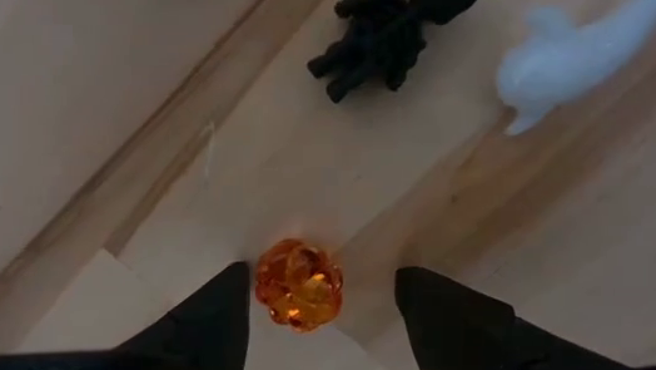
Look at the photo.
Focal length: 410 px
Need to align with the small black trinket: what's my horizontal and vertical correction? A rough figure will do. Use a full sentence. Aligning the claw with the small black trinket in the end effector's frame takes 0 in to the right and 2 in up.
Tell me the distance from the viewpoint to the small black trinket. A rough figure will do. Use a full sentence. Seen from the camera, the small black trinket lies at a depth of 3 in.
